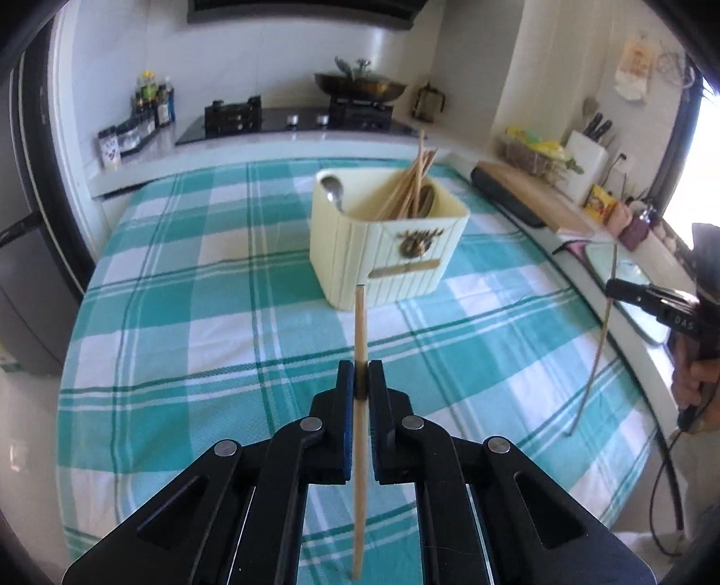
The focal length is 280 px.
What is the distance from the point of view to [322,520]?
17.6 centimetres

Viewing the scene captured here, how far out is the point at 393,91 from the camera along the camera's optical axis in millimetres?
714

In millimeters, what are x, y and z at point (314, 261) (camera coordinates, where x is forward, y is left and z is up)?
(363, 57, 48)

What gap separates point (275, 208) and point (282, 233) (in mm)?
84

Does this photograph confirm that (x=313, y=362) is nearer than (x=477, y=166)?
Yes

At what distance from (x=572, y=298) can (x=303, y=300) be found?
0.491 m

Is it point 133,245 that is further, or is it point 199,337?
point 133,245

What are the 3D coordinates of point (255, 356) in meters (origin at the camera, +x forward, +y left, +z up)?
(0.272, 0.107, -0.061)

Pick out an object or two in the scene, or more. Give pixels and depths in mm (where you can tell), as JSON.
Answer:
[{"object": "checked cloth", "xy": [203, 315], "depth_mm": 294}, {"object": "cream holder", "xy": [392, 257], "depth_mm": 286}, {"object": "spoon", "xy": [334, 191]}]

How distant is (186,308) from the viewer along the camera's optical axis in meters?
0.295

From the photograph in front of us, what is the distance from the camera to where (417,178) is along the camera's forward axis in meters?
0.339

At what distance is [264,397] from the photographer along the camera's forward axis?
0.803 ft

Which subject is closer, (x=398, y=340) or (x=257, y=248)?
(x=398, y=340)

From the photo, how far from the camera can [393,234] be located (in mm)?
261

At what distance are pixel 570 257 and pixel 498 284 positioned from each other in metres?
0.205

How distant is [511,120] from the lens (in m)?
0.763

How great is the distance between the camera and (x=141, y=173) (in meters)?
0.470

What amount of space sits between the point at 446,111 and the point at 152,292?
1.231m
